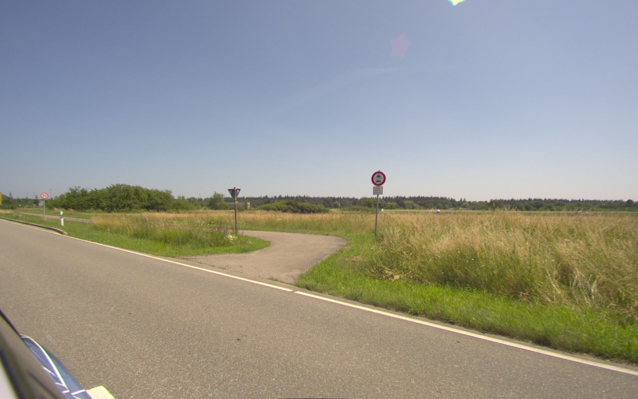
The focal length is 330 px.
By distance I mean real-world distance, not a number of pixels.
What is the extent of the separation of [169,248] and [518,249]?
11.7 meters

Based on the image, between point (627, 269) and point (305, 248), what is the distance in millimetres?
9233

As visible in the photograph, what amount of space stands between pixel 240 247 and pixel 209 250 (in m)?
1.16

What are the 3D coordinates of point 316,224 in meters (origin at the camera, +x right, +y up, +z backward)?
(0.18, -1.67, -21.54)

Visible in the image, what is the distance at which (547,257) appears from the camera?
622 centimetres

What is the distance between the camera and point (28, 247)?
1249 cm

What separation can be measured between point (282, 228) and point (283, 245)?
309 inches

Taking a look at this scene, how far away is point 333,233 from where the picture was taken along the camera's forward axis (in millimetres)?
18688

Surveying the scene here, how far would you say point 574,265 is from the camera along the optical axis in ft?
19.8

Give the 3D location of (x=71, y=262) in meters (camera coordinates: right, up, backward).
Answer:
(-6.62, -1.71, -9.06)

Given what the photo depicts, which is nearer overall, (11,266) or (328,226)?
(11,266)

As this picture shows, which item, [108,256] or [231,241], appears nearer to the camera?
[108,256]

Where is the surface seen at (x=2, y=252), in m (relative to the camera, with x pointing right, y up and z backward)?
(-10.11, -1.70, -10.77)

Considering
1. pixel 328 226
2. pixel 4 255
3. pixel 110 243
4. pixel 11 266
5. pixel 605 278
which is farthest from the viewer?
pixel 328 226

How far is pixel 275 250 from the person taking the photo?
491 inches

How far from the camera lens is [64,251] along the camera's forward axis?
450 inches

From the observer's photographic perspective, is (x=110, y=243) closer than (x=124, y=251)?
No

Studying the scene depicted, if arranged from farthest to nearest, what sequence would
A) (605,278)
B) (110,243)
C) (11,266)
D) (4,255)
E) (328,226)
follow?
1. (328,226)
2. (110,243)
3. (4,255)
4. (11,266)
5. (605,278)

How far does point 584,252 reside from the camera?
6.18 m

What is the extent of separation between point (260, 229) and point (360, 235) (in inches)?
314

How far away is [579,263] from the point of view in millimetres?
6029

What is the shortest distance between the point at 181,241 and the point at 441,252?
33.0ft

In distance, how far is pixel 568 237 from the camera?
7788mm
